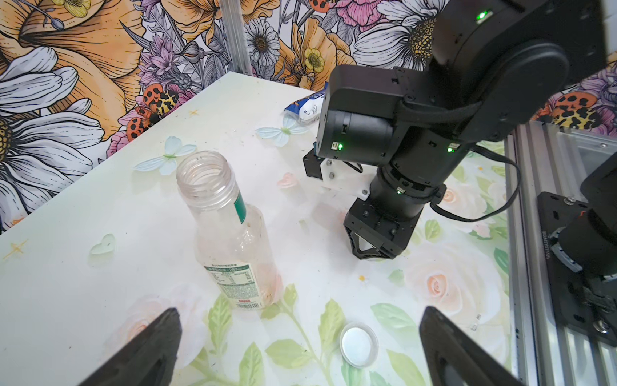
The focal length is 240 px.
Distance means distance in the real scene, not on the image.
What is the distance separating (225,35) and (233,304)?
0.680 metres

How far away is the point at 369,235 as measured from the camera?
26.6cm

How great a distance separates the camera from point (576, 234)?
308 millimetres

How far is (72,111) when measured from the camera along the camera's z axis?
42.0 centimetres

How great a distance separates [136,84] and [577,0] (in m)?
0.639

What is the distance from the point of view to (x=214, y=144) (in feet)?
1.668

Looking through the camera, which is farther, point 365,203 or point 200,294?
point 200,294

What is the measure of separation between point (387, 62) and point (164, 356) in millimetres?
640

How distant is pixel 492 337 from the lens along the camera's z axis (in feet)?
0.941

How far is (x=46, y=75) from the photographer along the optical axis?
373 millimetres

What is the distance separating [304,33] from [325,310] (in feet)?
1.978

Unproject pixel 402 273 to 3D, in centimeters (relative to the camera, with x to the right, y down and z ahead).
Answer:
(12.5, 10.0, 33.3)

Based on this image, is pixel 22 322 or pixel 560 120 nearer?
pixel 22 322

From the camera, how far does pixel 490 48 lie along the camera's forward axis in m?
0.133

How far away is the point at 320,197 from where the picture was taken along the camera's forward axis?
1.361ft

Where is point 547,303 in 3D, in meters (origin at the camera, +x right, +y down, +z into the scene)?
(0.290, 0.125, 0.308)

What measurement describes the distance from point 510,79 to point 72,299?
501 mm

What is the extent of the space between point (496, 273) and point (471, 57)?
11.80 inches

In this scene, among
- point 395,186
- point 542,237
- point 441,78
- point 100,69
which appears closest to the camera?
point 441,78

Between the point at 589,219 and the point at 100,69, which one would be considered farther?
the point at 100,69

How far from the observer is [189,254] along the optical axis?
0.358 m

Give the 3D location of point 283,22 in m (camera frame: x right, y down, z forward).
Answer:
(-0.066, -0.415, 0.620)

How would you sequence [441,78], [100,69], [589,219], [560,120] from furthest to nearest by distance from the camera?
[560,120], [100,69], [589,219], [441,78]
